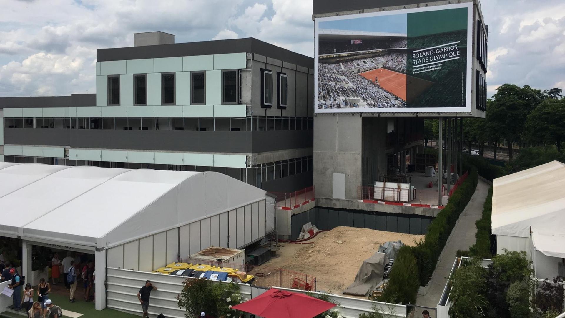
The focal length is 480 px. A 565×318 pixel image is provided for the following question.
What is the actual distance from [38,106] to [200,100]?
21928 mm

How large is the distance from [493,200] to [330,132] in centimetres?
1495

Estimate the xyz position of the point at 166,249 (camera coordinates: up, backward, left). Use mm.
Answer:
(-3938, -20906, 5043)

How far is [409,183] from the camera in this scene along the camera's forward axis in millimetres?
36969

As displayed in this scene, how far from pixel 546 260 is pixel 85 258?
59.3 ft

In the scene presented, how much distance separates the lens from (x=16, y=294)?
17531 mm

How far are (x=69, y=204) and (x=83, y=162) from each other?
22711mm

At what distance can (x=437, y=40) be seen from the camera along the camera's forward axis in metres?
33.8

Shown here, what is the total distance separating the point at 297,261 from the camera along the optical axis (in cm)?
2814

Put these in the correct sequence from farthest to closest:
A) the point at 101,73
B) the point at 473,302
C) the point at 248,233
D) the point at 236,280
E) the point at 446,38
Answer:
the point at 101,73 > the point at 446,38 > the point at 248,233 > the point at 236,280 > the point at 473,302

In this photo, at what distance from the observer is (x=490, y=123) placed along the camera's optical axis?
228 feet

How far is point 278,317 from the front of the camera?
41.5 ft

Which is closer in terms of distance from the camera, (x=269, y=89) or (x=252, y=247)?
(x=252, y=247)

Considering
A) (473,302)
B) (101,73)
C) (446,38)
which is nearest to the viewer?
(473,302)

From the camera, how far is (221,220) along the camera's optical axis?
25281mm

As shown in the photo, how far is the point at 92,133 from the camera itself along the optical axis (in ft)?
134

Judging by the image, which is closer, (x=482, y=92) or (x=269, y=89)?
(x=269, y=89)

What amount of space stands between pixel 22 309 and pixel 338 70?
1065 inches

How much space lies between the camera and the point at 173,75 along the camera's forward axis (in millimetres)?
37531

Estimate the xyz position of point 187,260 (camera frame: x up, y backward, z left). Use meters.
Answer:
(-4.61, -21.83, 4.33)

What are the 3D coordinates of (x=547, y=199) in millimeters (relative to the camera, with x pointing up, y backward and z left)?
(-1866, -21922, -12118)

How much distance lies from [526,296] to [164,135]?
29.2 m

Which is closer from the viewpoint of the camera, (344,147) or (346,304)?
(346,304)
